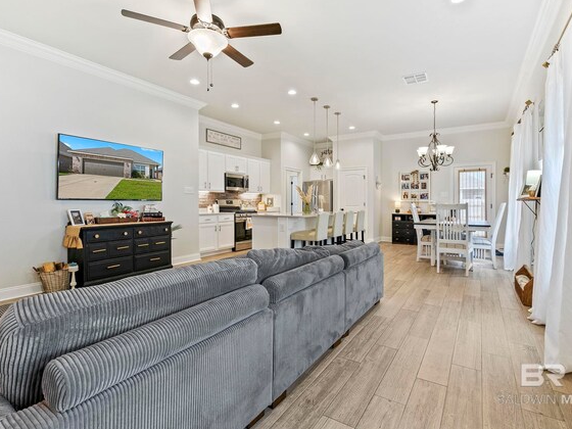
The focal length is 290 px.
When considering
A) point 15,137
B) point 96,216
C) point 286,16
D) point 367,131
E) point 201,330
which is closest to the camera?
point 201,330

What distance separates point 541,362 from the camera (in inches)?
79.7

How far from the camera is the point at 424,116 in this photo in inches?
252

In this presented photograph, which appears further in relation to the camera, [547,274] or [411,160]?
[411,160]

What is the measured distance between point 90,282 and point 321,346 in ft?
10.6

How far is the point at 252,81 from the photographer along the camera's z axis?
4.62 m

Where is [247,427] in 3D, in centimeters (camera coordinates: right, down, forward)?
(-19, 108, 151)

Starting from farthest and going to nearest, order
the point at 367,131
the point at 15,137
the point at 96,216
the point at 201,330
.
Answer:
1. the point at 367,131
2. the point at 96,216
3. the point at 15,137
4. the point at 201,330

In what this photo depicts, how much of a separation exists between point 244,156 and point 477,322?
5.89 metres

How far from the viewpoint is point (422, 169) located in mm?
7784

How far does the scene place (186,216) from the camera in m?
5.50

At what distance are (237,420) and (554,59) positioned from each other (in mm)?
3635

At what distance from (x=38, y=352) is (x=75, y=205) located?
3909 millimetres

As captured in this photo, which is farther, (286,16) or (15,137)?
(15,137)

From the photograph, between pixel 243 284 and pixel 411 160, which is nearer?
pixel 243 284

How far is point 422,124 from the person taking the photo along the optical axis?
6.99m

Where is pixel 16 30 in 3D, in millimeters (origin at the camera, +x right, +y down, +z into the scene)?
(-2977, -2044, 3360)

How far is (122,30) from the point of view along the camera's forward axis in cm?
335

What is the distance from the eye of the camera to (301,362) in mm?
1831

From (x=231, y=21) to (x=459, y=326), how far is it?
12.6 feet

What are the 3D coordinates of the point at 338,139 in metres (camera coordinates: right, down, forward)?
(1.50, -2.13, 8.29)

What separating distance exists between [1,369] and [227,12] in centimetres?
330

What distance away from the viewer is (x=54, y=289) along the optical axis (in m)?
3.63
